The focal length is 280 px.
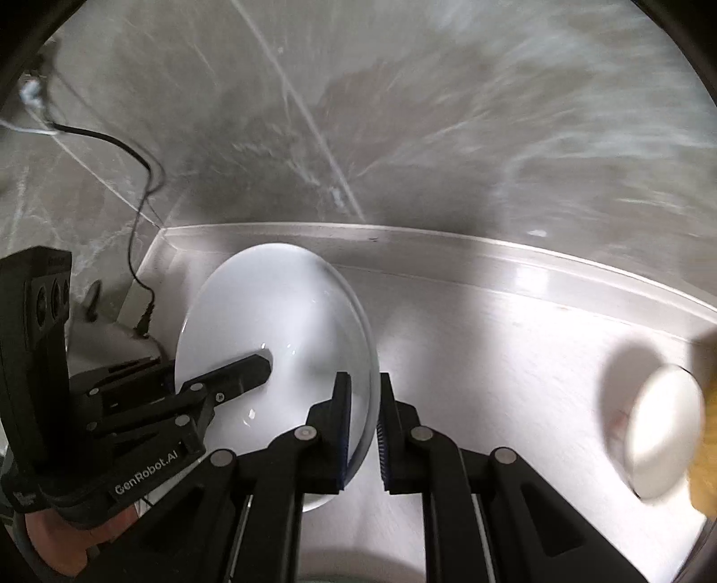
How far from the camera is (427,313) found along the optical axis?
281 mm

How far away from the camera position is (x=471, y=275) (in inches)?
10.16

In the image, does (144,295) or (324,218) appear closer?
(324,218)

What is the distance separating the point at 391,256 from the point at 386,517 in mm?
266

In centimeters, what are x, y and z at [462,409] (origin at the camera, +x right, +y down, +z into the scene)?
(9.8, 9.1, 23.5)

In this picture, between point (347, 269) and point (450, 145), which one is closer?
point (450, 145)

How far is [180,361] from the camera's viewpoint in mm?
137

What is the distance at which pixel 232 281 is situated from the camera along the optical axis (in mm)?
143

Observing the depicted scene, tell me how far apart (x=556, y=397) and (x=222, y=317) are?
0.955 ft

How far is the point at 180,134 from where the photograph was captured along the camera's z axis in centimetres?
18.7

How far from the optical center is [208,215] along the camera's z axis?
0.34 metres

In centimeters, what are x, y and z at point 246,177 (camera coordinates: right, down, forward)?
(-11.6, -13.8, 24.0)

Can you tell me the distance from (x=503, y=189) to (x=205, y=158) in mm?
280

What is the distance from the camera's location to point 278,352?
0.538 ft

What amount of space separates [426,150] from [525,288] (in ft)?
0.55

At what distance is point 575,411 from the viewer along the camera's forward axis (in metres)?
0.19

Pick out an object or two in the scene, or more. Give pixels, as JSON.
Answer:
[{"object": "black cable", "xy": [139, 215]}]
